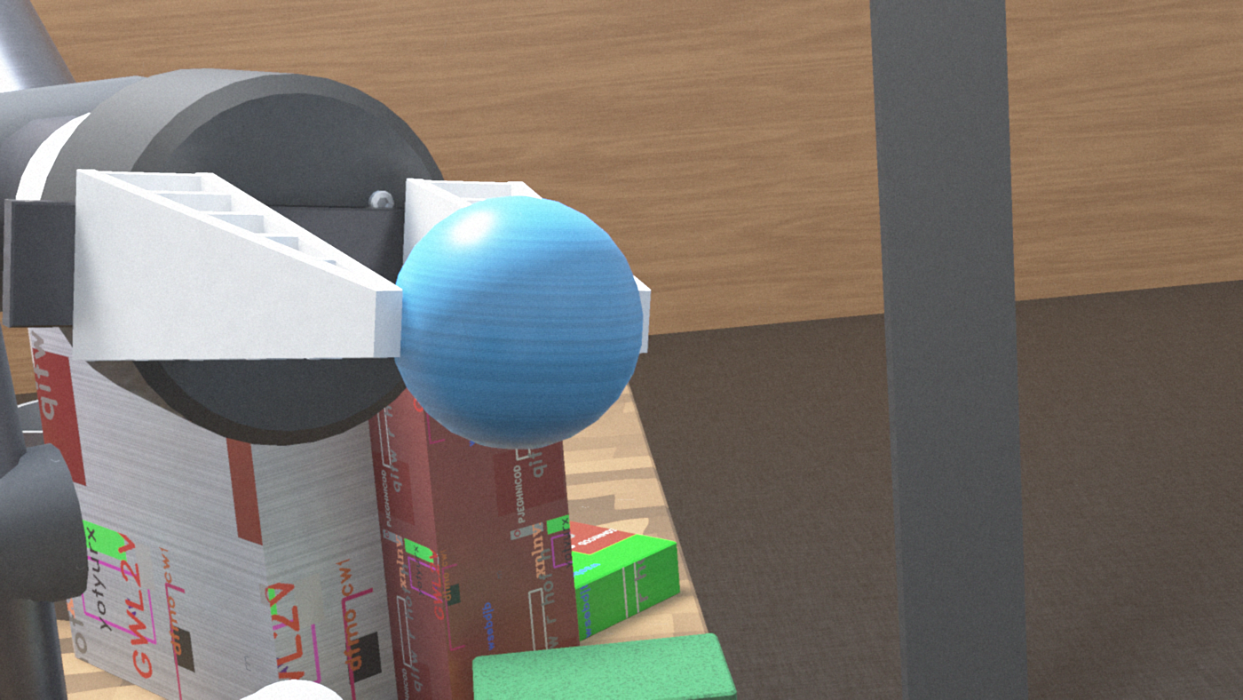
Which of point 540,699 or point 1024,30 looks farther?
point 1024,30

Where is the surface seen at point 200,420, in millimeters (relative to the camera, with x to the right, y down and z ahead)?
(-82, 14, 415)

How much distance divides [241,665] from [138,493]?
9.0cm

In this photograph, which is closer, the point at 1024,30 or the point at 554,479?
the point at 554,479

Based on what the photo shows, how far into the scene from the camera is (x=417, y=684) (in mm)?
877

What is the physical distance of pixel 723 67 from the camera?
4.331m

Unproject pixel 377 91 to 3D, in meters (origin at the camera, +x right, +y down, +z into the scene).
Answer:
(-0.487, -0.515, 4.279)

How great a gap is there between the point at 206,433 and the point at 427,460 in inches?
3.54

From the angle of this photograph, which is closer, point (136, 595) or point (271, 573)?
point (271, 573)

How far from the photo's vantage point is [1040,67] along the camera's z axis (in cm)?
439.0

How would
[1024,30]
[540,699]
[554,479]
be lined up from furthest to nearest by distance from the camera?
[1024,30], [554,479], [540,699]

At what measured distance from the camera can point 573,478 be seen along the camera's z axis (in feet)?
3.921

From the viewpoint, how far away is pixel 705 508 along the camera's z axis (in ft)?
10.735

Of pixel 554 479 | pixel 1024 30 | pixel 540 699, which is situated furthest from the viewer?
pixel 1024 30

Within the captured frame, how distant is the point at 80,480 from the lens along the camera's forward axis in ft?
3.066

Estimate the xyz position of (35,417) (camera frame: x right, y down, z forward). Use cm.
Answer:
(-28.8, 3.3, 105.2)

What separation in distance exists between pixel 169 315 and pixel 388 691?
536mm

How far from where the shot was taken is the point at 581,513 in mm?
1131

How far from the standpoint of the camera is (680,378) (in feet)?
13.334

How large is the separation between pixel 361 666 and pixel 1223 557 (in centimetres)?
222.5

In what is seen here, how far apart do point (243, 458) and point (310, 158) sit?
0.428 metres

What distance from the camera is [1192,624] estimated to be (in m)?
2.665
